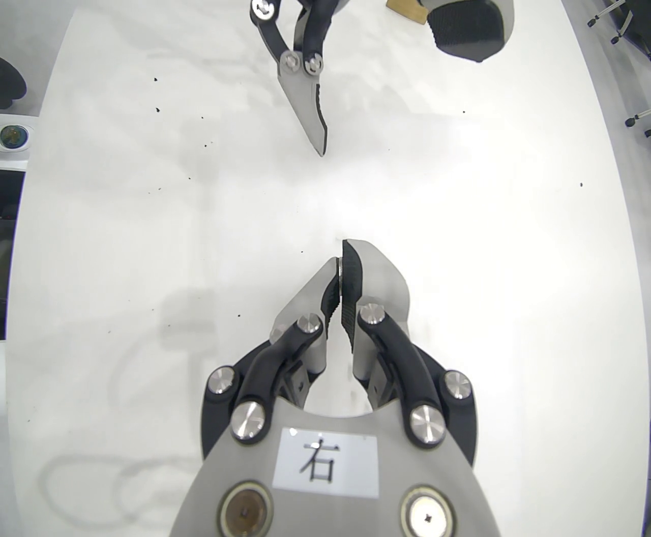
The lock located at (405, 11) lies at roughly twenty-three centimetres from the camera.
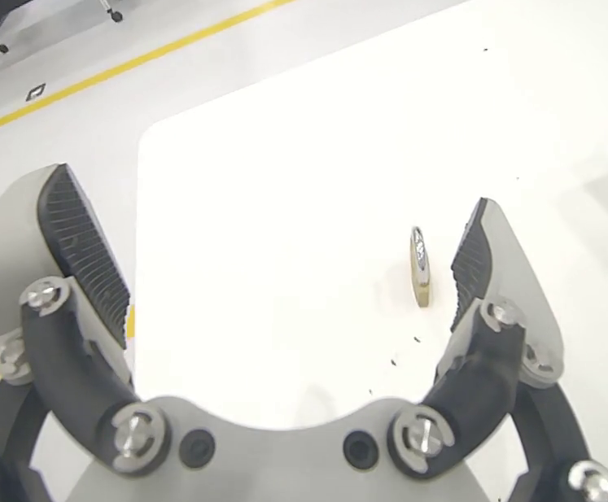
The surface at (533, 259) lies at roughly thirty centimetres from the camera.
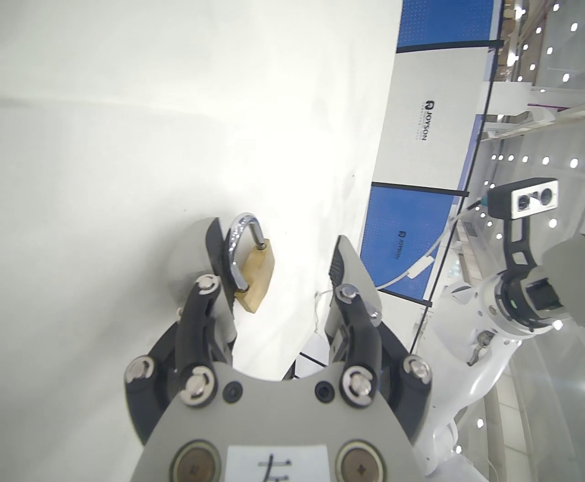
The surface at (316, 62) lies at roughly seventeen centimetres from the camera.
